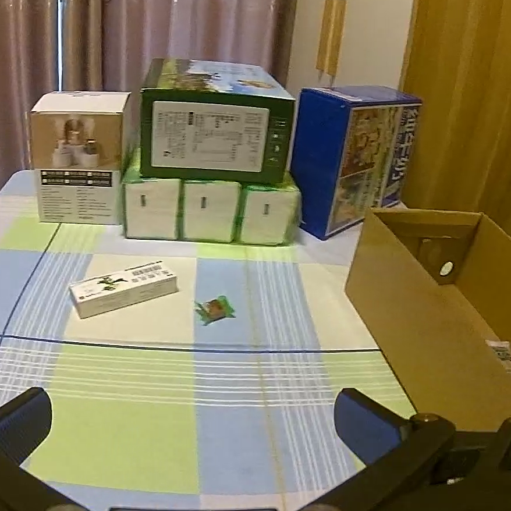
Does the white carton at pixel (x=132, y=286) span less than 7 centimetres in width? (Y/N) Y
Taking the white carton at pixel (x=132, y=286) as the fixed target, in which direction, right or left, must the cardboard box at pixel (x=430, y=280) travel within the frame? left
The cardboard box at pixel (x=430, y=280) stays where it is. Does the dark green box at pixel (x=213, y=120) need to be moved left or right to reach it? right
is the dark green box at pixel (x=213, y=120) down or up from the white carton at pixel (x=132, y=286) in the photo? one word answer up
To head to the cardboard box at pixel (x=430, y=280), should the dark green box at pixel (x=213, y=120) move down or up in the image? down
